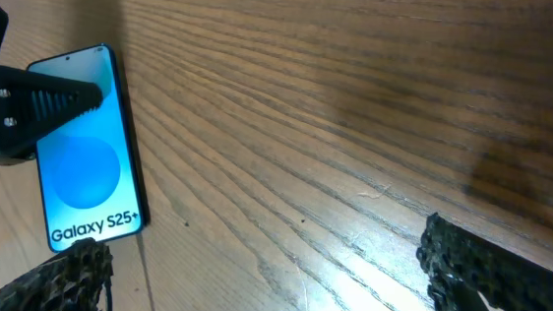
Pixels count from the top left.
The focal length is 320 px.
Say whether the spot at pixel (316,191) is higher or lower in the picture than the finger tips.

The spot at pixel (316,191) is higher in the picture.

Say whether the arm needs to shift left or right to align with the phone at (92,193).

The lateral correction needed for the phone is to the left.

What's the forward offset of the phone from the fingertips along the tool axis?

The phone lies ahead of the gripper tips, along the gripper axis, by 138 mm.

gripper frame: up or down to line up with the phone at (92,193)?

For pointing at the phone at (92,193), the required vertical shift in the gripper's own frame is down.

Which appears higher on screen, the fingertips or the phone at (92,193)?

The phone at (92,193) is higher in the picture.

